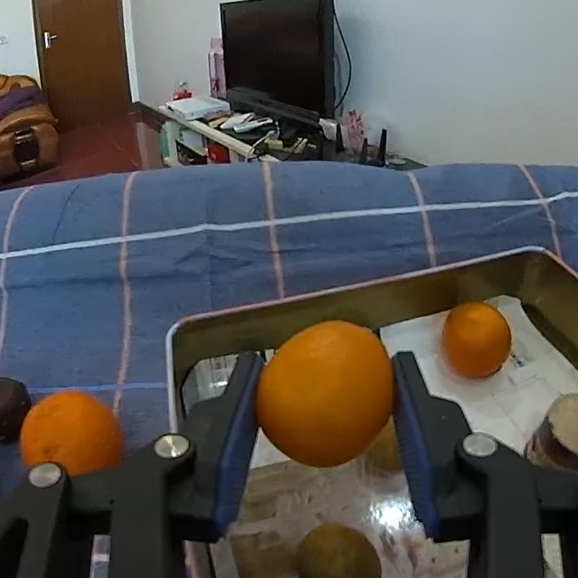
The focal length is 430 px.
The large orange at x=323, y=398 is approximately 3.2 cm in width.
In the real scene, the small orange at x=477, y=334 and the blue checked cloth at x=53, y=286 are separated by 23.8 cm, point to point.
